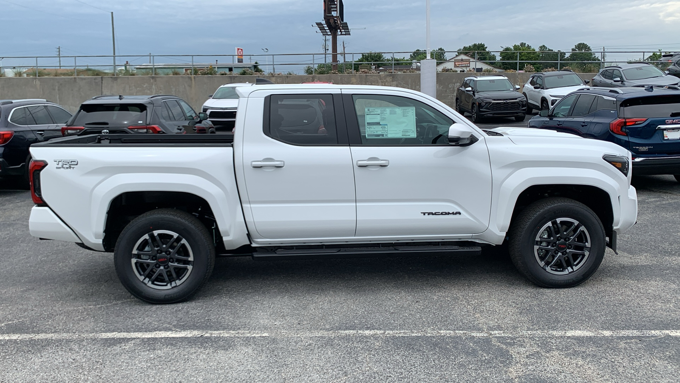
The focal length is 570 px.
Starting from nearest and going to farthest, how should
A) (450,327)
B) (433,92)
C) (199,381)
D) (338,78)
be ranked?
(199,381)
(450,327)
(433,92)
(338,78)

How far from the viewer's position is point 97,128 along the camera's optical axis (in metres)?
9.64

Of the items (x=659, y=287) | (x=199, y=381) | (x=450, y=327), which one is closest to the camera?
(x=199, y=381)

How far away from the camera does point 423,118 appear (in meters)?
5.02

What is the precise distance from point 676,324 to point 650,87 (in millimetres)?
5825

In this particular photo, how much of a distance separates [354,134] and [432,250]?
1230 millimetres

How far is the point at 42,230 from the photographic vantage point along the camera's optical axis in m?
4.73

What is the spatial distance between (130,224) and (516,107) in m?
17.2

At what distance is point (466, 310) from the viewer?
4648mm

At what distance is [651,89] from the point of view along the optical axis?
8.82m

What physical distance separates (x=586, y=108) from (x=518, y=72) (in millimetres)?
19774

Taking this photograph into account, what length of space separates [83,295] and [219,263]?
4.71 ft

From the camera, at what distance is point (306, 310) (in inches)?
185

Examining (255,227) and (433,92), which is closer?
(255,227)

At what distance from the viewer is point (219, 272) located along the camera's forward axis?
19.0ft

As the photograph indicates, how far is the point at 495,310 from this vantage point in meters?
4.66

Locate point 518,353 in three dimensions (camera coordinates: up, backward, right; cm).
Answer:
(-110, -387, 122)

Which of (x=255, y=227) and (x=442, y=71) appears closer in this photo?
(x=255, y=227)

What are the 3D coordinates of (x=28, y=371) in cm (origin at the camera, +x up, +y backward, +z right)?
(-118, -372, -204)

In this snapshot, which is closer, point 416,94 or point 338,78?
point 416,94

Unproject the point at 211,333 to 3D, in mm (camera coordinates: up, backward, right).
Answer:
(-1068, -4270, -969)

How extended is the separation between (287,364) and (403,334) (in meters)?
0.93

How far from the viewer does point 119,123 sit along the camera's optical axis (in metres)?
9.77
